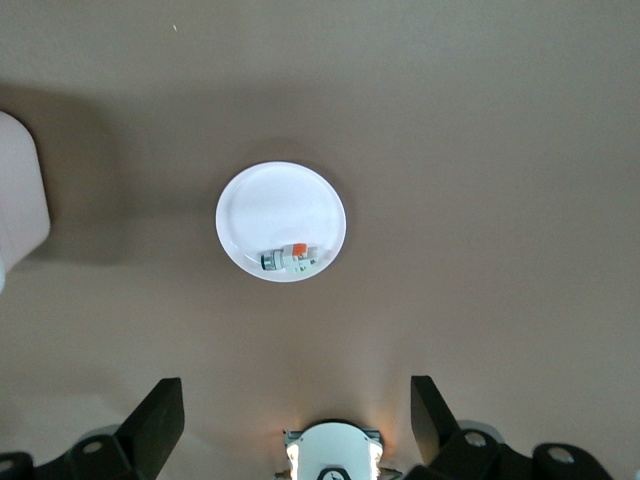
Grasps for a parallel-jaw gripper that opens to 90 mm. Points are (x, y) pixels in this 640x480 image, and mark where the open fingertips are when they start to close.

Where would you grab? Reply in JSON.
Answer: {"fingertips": [[275, 283], [296, 236]]}

